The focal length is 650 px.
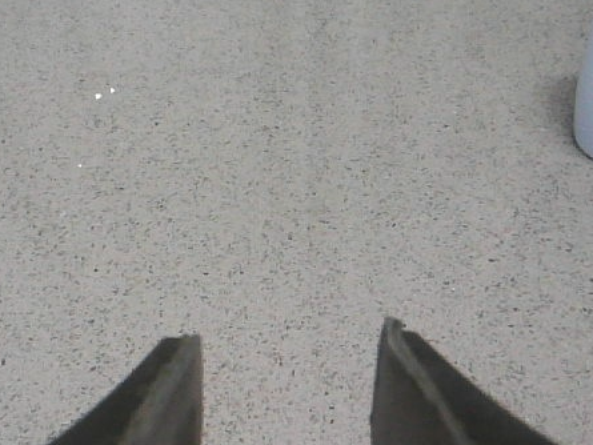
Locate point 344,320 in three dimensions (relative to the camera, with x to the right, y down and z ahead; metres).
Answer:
(0.026, 0.053, 0.354)

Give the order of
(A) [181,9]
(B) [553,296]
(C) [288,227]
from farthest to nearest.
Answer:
(A) [181,9], (C) [288,227], (B) [553,296]

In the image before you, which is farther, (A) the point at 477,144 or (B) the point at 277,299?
(A) the point at 477,144

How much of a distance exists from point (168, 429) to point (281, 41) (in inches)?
18.64

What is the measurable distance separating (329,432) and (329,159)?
190 millimetres

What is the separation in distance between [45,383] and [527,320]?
254mm

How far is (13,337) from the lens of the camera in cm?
35.4

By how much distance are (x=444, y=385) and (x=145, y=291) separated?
299 mm

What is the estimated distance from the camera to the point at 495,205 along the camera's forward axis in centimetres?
40.5

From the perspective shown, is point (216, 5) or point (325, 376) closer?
point (325, 376)

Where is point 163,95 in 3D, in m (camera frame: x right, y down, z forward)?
(-0.101, -0.096, 0.492)

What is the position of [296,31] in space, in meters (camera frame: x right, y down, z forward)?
(0.000, -0.158, 0.542)

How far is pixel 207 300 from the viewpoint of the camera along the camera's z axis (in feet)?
1.203

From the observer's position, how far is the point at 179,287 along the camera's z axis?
0.373m

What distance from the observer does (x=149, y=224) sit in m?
0.406

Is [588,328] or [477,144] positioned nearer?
[588,328]

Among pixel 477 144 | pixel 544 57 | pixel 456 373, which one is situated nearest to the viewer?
pixel 456 373

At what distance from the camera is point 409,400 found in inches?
3.86

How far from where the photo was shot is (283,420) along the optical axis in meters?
0.318

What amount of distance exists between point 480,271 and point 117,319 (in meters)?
0.205

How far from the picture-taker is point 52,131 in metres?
0.468

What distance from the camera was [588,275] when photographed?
1.211 feet

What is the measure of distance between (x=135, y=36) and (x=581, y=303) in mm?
398
